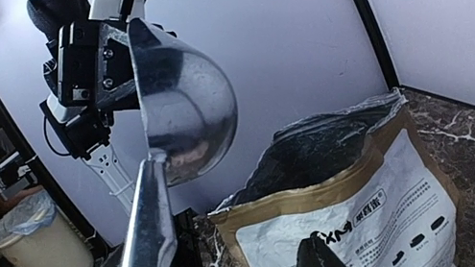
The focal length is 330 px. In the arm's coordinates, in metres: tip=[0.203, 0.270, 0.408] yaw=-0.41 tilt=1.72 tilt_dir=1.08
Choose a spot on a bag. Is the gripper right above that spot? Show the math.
Bag: at (350, 176)
Spot straight below the gripper: (222, 253)
Error right in the picture ≈ 0.063 m
Error up in the picture ≈ 0.139 m
Picture right, in the arm's axes = (cos(yaw), sin(yaw)) = (cos(-0.41), sin(-0.41)) = (0.917, -0.399)
Picture up, in the arm's axes = (-sin(yaw), cos(yaw)) = (0.399, 0.917)
Move = error right × picture right + error up × picture up = 0.063 × (0.917, -0.399) + 0.139 × (0.399, 0.917) = (0.113, 0.102) m
New position = tip + move = (0.203, 0.270) + (0.113, 0.102) = (0.316, 0.372) m
Length of the move = √(0.113² + 0.102²) = 0.152 m
Lined up (within 0.02 m)? 0.152 ≥ 0.02, so no
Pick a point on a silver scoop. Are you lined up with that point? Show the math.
Silver scoop: at (186, 95)
Spot straight below the gripper: (222, 253)
Error right in the picture ≈ 0.007 m, ignoring height (the point only appears left of the landing spot because of the viewpoint)
Error up in the picture ≈ 0.035 m
Picture right, in the arm's axes = (cos(yaw), sin(yaw)) = (cos(-0.41), sin(-0.41)) = (0.917, -0.399)
Picture up, in the arm's axes = (-sin(yaw), cos(yaw)) = (0.399, 0.917)
Move = error right × picture right + error up × picture up = 0.007 × (0.917, -0.399) + 0.035 × (0.399, 0.917) = (0.020, 0.029) m
New position = tip + move = (0.203, 0.270) + (0.020, 0.029) = (0.223, 0.299) m
Length of the move = √(0.020² + 0.029²) = 0.035 m
Lined up (within 0.02 m)? 0.035 ≥ 0.02, so no
